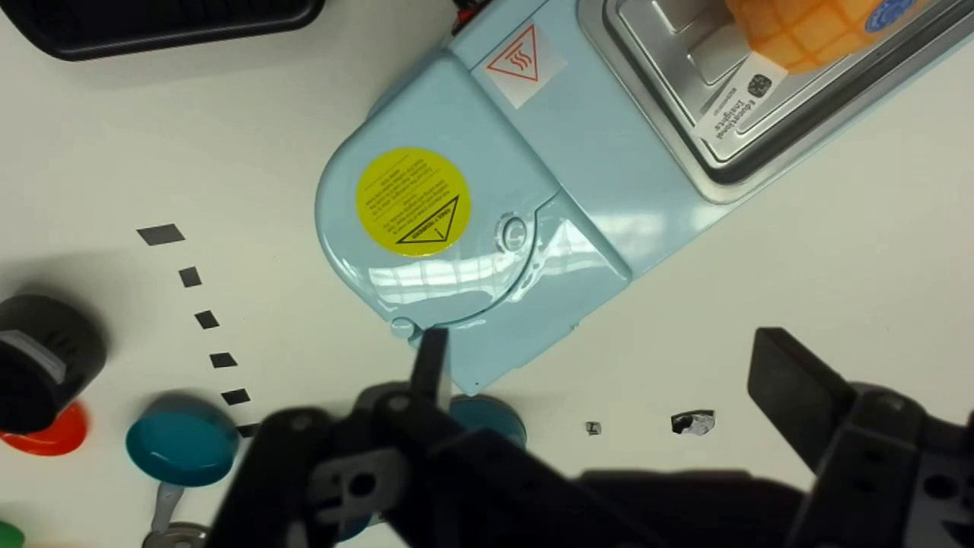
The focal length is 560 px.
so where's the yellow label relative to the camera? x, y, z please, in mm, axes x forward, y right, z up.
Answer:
(320, -44, 47)
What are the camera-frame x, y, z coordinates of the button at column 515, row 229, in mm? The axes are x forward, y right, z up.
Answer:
(331, 15, 28)
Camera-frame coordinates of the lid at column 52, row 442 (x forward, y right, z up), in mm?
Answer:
(613, -481, -182)
